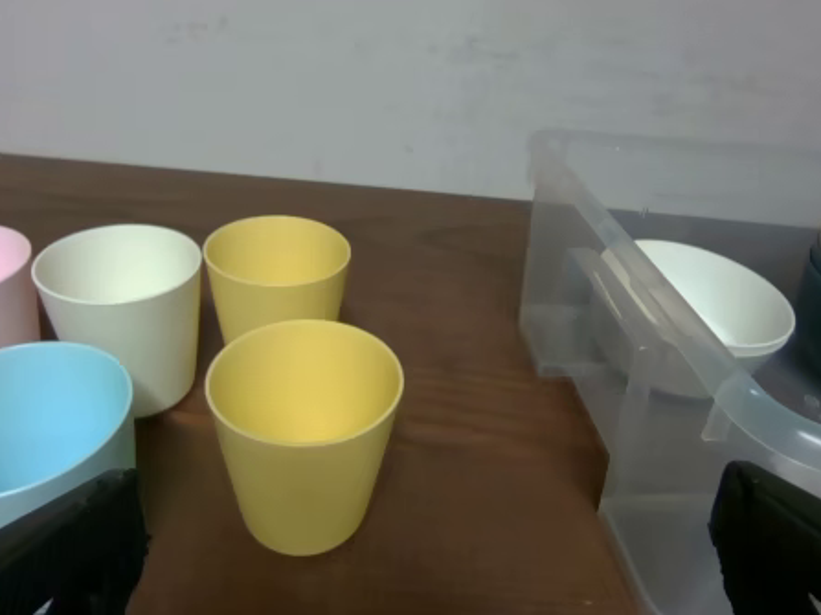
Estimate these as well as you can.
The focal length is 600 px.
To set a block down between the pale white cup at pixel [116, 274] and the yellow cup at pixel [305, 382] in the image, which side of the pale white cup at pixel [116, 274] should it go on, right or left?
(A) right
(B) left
A
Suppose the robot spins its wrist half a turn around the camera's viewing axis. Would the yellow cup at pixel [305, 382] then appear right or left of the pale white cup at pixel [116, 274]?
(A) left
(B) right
A
